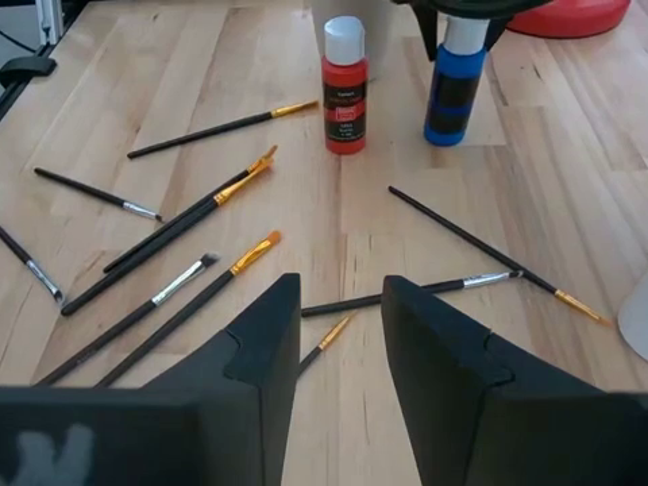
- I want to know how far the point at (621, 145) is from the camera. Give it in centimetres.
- 35.3 cm.
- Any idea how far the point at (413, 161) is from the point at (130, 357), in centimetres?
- 24.8 cm.
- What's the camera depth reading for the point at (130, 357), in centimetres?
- 25.6 cm.
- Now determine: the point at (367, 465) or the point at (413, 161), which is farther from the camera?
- The point at (413, 161).
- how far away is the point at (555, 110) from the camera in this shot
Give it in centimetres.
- 38.2 cm.
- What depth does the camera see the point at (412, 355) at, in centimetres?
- 8.6 cm.
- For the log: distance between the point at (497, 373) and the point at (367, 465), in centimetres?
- 18.3 cm.
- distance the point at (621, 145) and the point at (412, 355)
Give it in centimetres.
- 35.8 cm.
